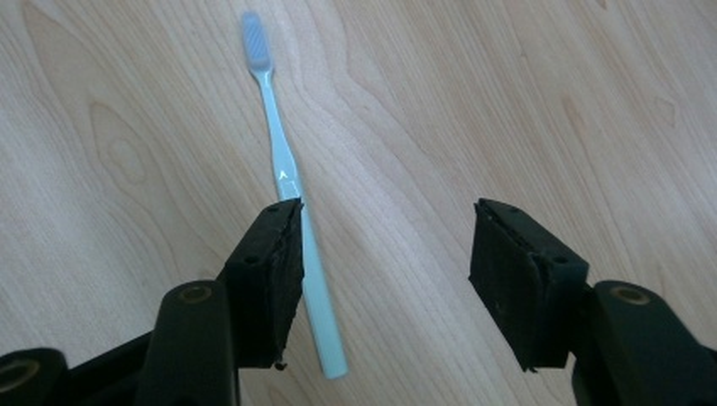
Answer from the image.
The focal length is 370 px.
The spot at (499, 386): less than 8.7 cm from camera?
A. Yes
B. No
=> B
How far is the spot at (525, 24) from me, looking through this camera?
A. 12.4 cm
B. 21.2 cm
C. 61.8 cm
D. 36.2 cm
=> B
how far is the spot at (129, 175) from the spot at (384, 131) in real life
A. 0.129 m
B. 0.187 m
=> A
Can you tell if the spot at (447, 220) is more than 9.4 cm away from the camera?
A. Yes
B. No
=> A
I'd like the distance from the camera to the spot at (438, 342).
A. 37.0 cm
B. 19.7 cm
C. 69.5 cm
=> B
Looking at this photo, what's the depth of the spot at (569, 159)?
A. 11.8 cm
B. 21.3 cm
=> B
